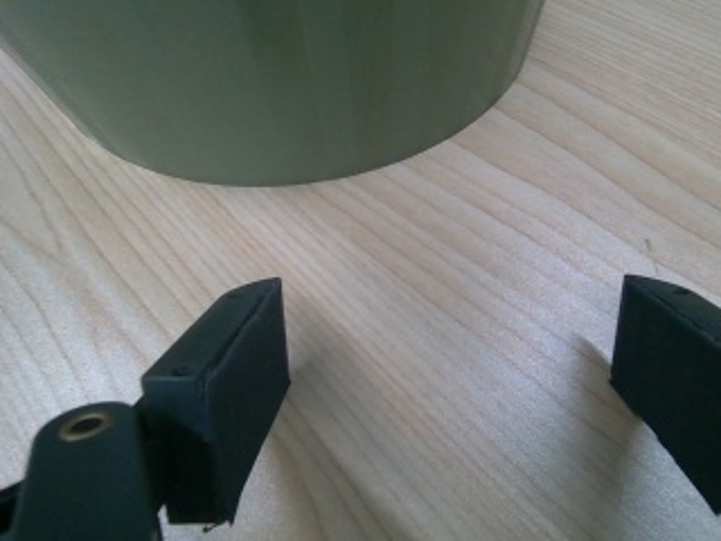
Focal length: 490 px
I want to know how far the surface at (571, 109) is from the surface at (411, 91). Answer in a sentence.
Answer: distance from the surface at (571, 109) to the surface at (411, 91) is roughly 5.7cm
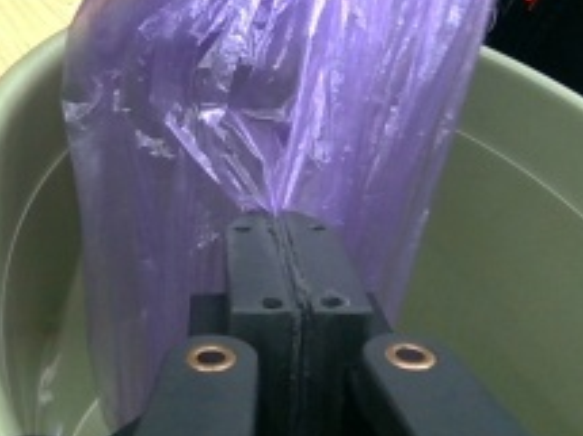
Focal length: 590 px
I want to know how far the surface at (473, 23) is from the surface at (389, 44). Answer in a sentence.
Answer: distance from the surface at (473, 23) to the surface at (389, 44) is roughly 2.1cm
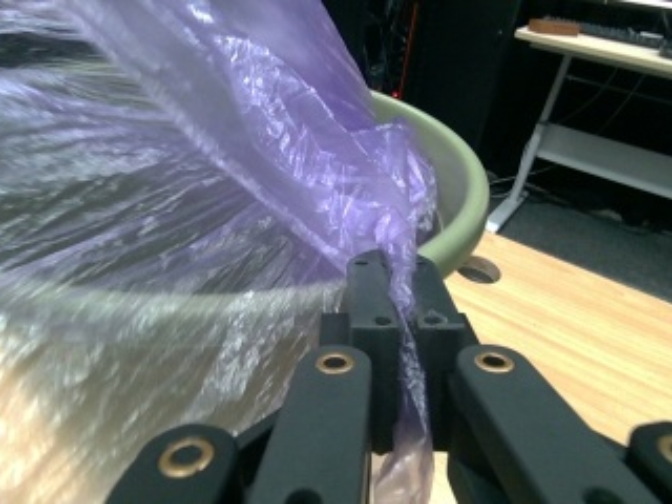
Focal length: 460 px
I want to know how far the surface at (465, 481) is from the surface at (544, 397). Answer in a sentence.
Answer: distance from the surface at (465, 481) to the surface at (544, 397) is roughly 2.1cm
